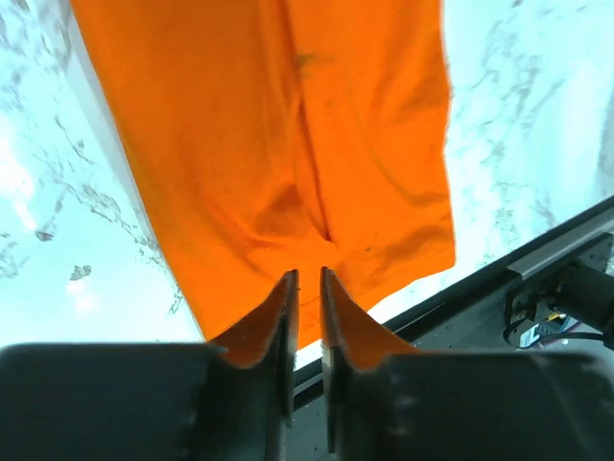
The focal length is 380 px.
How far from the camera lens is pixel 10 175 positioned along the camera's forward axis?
164 mm

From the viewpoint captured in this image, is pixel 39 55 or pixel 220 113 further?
pixel 220 113

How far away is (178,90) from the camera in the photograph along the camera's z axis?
0.600 feet

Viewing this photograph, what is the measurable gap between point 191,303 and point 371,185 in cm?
13.9

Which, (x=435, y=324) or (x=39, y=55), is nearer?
(x=39, y=55)

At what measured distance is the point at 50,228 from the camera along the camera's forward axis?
17.8 cm

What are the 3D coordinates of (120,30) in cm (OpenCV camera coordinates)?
(-8.4, -8.9, 16.3)

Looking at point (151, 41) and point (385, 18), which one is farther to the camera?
point (385, 18)

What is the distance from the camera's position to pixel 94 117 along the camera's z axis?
17.2cm

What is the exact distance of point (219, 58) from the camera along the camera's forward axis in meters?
0.186

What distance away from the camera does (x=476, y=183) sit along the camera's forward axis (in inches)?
12.68

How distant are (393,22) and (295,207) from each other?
0.128 meters

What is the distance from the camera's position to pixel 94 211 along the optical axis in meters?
0.185

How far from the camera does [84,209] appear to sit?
0.183 metres

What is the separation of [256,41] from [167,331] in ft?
0.566

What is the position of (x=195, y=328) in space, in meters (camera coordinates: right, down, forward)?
(-0.074, 0.061, 0.236)

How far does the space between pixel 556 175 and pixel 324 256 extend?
283mm

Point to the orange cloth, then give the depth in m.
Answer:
(288, 144), 0.220 m
